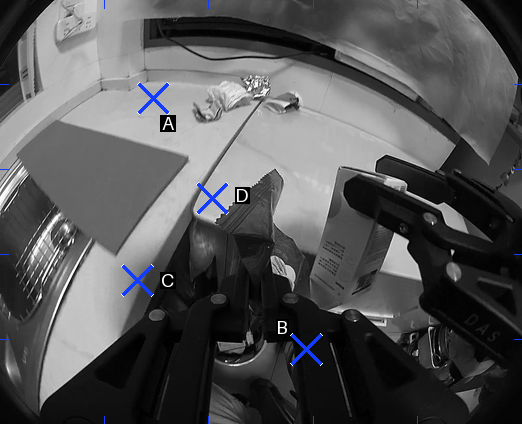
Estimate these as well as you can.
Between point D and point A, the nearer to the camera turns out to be point D.
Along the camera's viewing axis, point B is 0.050 metres out.
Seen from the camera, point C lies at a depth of 0.170 metres.
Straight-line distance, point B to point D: 0.227 metres.
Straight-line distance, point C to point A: 0.477 metres.
